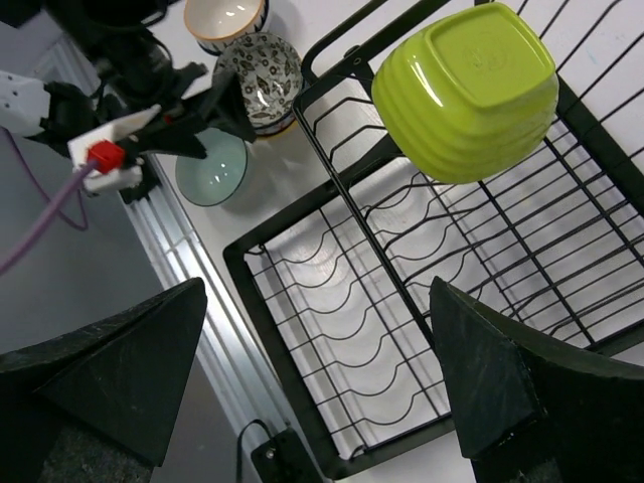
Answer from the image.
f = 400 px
does the rack at <539, 240> fall within 20 cm of gripper tips
Answer: no
does the bowl at <265, 60> fall within 30 cm of gripper tips
Answer: no
